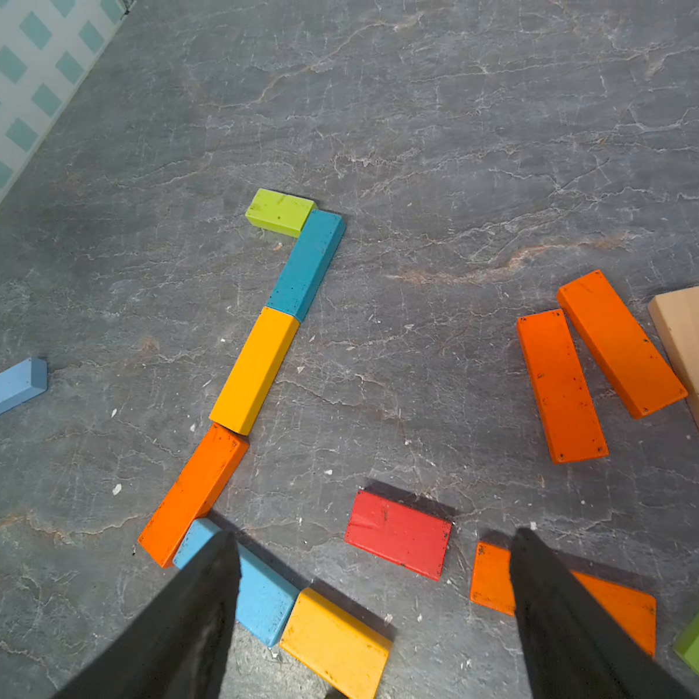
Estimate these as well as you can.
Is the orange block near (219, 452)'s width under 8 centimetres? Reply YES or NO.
YES

